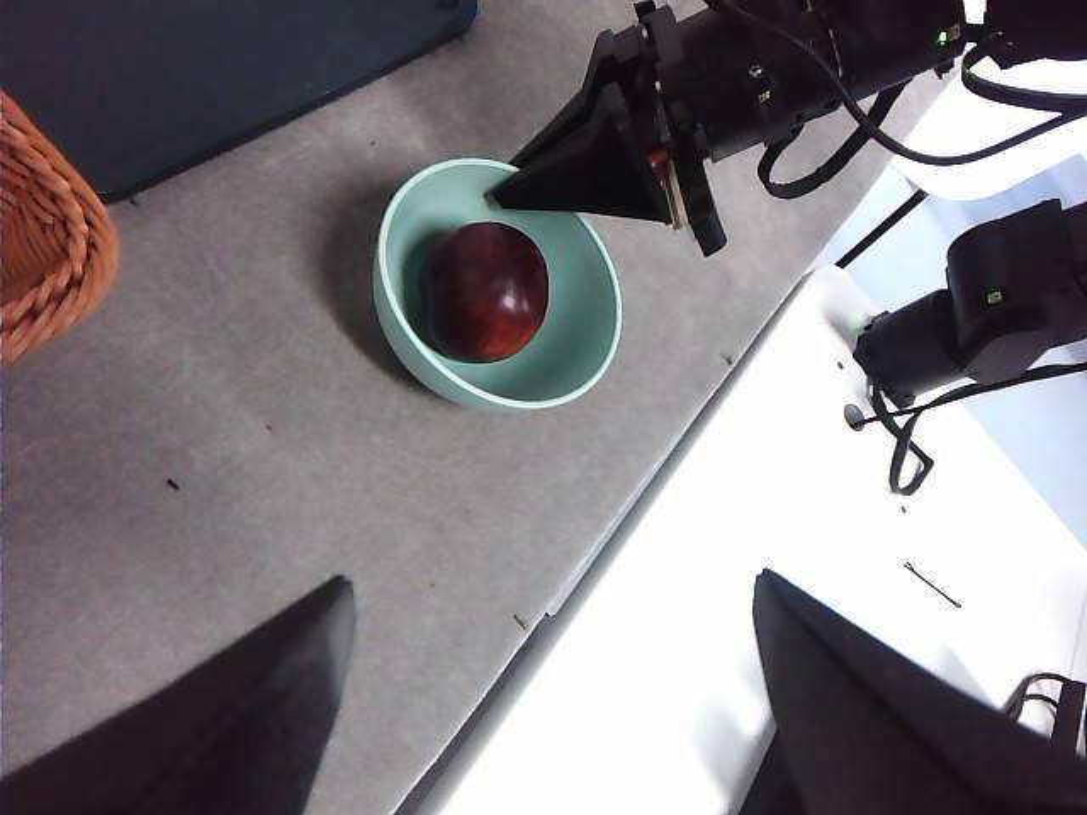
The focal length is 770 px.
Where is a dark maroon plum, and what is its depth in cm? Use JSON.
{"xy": [484, 275], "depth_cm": 33.7}
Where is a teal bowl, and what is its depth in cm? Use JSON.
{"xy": [568, 355], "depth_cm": 37.7}
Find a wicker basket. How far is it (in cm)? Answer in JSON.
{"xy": [58, 238], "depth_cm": 25.4}
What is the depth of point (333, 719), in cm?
11.3
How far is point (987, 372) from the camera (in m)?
0.476
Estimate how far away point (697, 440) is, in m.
0.450
